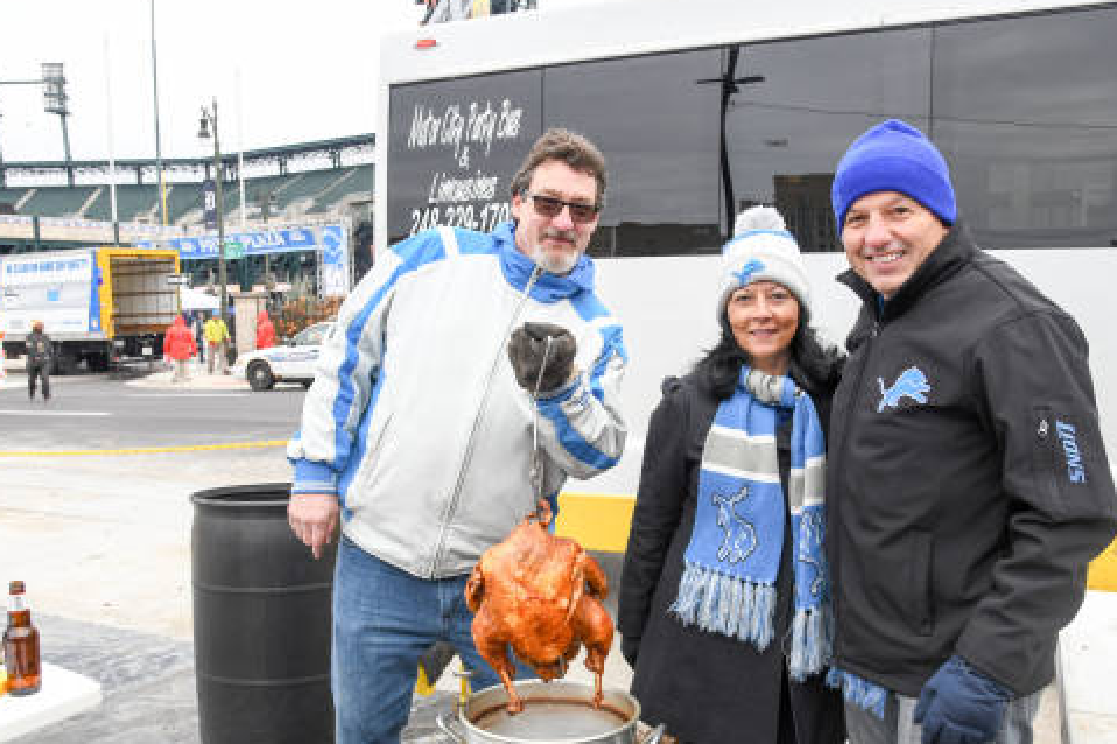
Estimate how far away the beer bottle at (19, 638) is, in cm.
245.3
